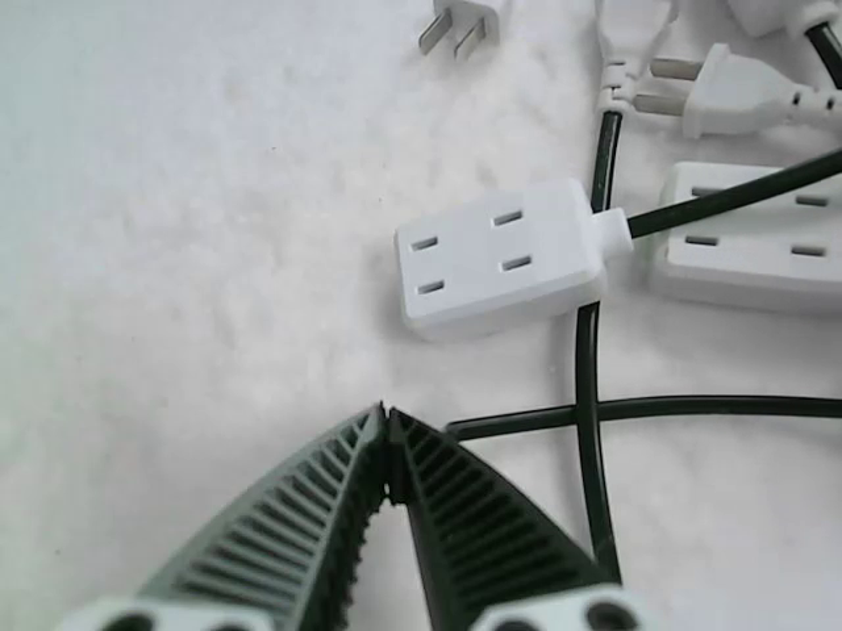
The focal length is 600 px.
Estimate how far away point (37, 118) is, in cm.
18.1
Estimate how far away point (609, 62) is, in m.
0.15
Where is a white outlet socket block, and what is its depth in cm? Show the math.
Pixel: (509, 259)
Edge pixels: (401, 285), (628, 227)
Apparent span = √((628 - 401)² + (285 - 227)²) = 234 px
Real span ≈ 5.2 cm
Distance from the camera = focal length · real span / apparent span = 600 · 5.2 / 234 = 13.3 cm
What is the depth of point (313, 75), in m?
0.17
